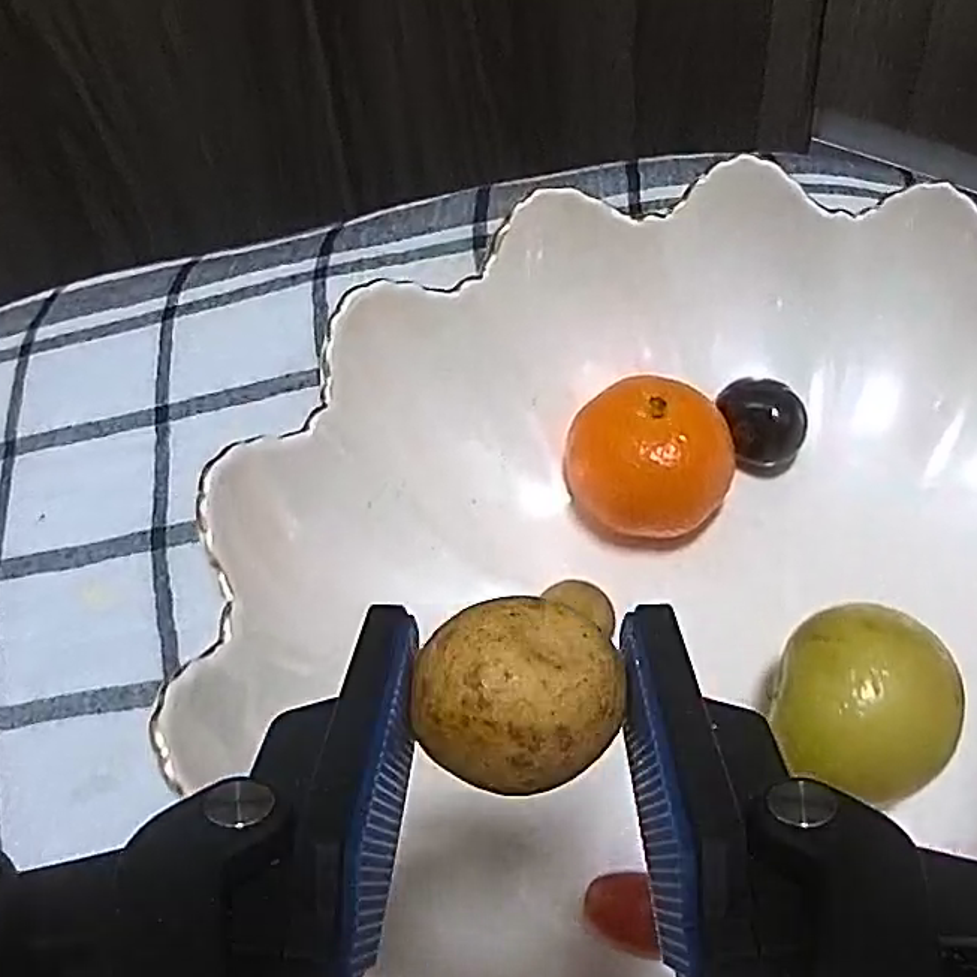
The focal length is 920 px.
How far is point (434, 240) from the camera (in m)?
0.356
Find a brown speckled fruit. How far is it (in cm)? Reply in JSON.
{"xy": [518, 694], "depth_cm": 10.2}
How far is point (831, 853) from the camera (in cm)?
7.0
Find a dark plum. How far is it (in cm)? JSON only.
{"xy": [762, 422], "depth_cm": 25.7}
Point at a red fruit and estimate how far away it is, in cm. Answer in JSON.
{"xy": [620, 908], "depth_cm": 17.6}
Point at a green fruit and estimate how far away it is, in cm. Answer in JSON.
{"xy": [870, 702], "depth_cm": 17.5}
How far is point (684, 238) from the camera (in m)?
0.270
